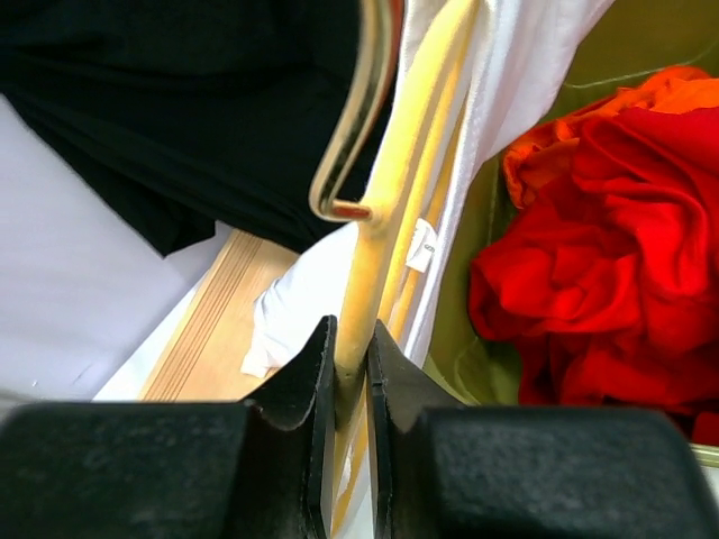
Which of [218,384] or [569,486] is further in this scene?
[218,384]

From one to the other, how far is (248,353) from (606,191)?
451mm

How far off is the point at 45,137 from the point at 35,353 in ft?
1.061

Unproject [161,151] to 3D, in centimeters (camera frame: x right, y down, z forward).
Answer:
(-21.3, -13.1, 46.4)

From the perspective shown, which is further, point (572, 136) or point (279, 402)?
point (572, 136)

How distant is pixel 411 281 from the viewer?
0.166 m

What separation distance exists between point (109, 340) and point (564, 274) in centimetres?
67.1

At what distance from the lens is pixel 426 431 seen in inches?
1.56

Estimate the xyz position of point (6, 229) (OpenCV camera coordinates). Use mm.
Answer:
(-432, -54, 527)

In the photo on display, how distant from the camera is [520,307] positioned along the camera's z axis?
0.284 metres

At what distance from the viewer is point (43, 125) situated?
46.2 centimetres

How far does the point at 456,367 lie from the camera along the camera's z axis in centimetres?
31.6

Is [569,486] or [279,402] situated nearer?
[569,486]

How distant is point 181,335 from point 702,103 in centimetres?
60.5

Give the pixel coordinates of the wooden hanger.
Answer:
[396, 191]

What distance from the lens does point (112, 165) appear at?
18.97 inches

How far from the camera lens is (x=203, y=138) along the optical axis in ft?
1.552

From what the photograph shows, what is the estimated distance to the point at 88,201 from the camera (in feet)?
1.864
